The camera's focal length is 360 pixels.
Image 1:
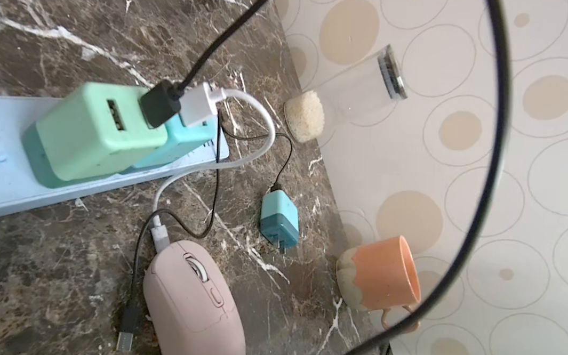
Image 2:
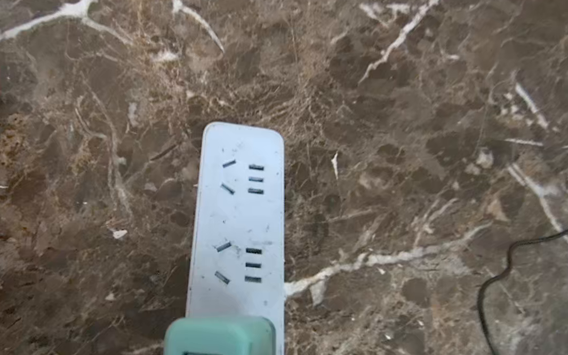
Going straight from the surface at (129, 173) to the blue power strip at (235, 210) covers 70 millimetres.
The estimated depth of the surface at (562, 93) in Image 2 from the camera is 327 millimetres.
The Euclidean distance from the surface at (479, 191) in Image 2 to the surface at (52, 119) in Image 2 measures 273 millimetres.
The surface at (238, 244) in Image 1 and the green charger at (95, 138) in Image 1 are 210 millimetres apart.
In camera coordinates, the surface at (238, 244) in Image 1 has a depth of 321 millimetres.
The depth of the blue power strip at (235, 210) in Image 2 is 172 millimetres.
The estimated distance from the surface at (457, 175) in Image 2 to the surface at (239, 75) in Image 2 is 159 millimetres.
